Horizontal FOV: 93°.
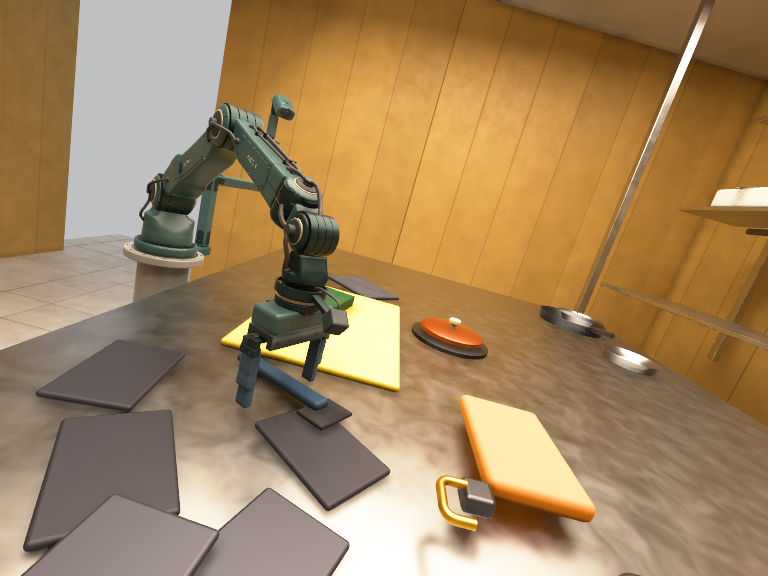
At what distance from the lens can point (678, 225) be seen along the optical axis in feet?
7.67

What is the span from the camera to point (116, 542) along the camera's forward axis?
266mm

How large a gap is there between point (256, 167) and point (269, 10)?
225.6 cm

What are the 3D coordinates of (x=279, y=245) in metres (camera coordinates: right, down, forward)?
(-0.716, -0.291, 2.477)

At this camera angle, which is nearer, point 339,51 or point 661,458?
point 661,458

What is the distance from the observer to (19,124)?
2639 millimetres

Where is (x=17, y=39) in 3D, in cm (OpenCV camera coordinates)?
(-251.8, -170.7, 248.2)

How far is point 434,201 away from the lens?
93.25 inches

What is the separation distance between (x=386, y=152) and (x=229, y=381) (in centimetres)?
206.3

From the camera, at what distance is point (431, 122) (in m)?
2.26

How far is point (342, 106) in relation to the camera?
226.5 centimetres

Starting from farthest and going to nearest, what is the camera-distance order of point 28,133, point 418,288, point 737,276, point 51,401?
point 28,133 > point 737,276 > point 418,288 > point 51,401

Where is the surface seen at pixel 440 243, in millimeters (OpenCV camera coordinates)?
(380, -299, 2427)

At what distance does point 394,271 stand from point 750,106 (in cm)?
240.8

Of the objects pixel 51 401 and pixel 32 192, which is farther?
pixel 32 192

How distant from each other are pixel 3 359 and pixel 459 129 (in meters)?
2.32

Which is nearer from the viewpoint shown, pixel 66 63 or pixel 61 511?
pixel 61 511

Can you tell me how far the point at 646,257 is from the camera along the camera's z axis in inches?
94.09

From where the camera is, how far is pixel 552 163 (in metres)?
2.29

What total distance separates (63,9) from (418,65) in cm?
277.8

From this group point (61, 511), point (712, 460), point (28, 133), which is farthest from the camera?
point (28, 133)

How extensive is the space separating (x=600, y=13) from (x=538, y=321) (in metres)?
1.77

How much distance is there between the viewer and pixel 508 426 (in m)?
0.53
